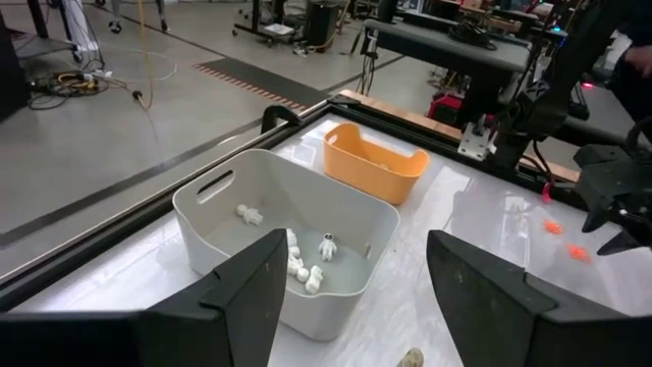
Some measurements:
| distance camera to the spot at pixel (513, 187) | 23.6 inches |
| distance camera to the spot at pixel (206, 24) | 172.2 inches |
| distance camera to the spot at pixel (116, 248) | 13.4 inches |
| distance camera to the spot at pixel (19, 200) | 57.8 inches |
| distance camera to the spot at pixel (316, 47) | 165.8 inches |
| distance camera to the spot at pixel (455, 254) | 3.4 inches |
